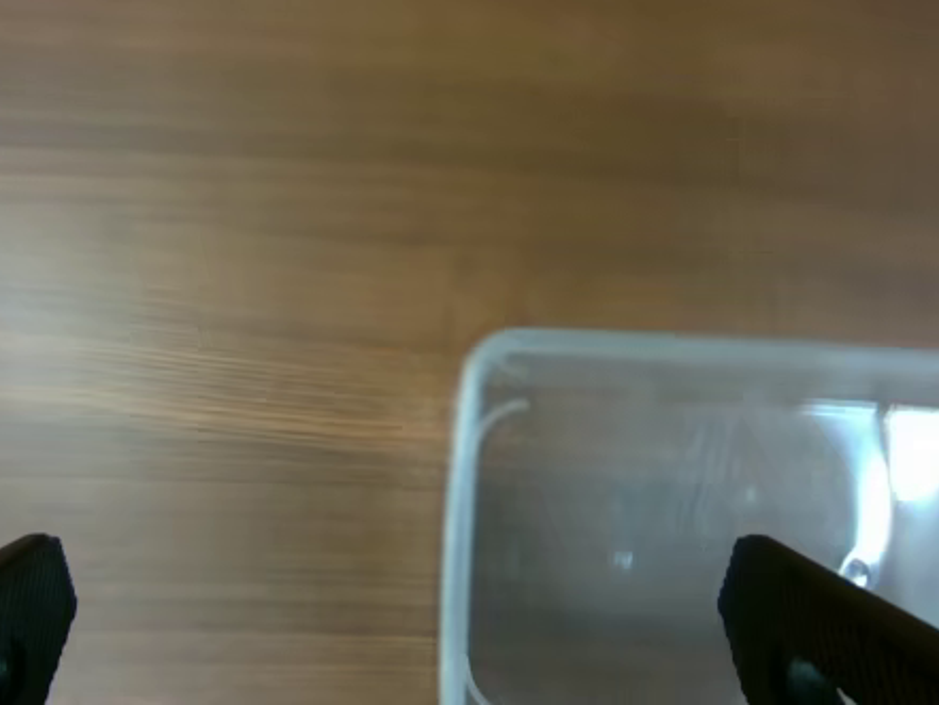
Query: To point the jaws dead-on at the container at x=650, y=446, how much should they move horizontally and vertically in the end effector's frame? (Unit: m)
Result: 0.122 to the right and 0.132 down
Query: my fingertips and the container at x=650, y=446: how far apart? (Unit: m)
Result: 0.276
